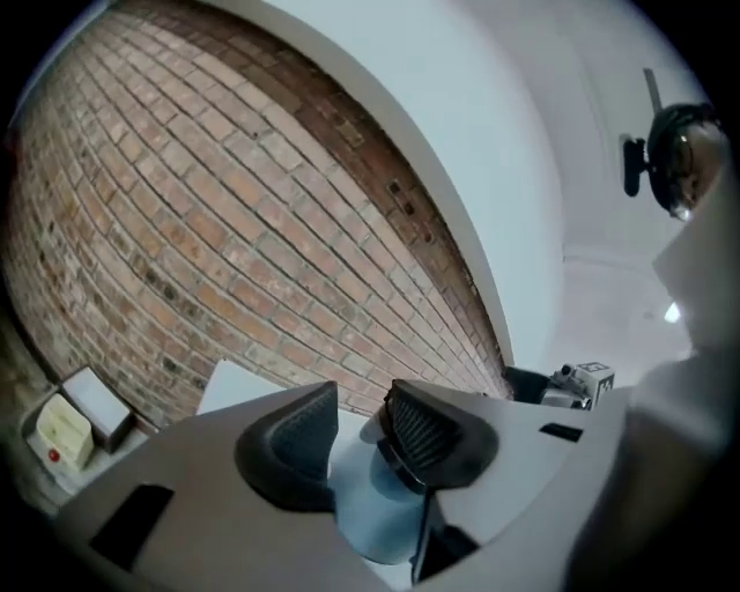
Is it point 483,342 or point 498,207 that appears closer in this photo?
point 498,207

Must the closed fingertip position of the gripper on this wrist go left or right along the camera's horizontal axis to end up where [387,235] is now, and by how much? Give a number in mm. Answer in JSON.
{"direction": "right", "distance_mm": 55}

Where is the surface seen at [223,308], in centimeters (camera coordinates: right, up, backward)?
(-32.6, -3.0, -33.9)

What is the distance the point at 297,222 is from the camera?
37.3 cm

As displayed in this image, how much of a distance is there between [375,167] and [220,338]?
0.591 metres

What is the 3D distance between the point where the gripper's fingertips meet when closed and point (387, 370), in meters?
0.529

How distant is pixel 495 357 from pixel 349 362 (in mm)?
1133

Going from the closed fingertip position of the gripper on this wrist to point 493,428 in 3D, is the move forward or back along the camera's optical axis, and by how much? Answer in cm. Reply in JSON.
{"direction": "back", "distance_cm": 6.7}

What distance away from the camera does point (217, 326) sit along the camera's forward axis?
33.9 centimetres

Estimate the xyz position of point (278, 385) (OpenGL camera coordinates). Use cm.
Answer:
(-23.4, -24.2, -40.9)

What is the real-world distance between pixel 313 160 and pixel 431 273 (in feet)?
1.601

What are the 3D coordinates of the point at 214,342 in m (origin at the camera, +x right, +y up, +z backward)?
(-0.367, -0.116, -0.340)

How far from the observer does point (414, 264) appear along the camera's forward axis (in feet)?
1.768

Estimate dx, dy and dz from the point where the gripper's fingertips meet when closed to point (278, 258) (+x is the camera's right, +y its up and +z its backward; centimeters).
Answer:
(-20.8, 13.7, -26.2)

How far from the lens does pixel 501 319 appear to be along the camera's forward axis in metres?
0.689

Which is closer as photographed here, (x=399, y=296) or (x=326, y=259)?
(x=326, y=259)

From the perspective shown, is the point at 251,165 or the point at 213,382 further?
the point at 251,165

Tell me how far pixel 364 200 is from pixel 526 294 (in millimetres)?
926

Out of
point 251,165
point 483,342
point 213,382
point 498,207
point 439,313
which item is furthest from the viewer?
point 483,342

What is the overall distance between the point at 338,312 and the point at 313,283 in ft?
0.335

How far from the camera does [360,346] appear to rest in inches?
20.34

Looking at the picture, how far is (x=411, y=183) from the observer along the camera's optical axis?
0.467 meters

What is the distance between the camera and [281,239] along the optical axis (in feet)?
1.202

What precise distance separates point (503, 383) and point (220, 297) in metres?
2.128

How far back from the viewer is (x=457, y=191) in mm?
372

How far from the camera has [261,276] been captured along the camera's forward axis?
1.197 feet

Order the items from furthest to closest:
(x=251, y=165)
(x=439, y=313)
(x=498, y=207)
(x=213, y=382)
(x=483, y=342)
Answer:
(x=483, y=342), (x=439, y=313), (x=498, y=207), (x=251, y=165), (x=213, y=382)
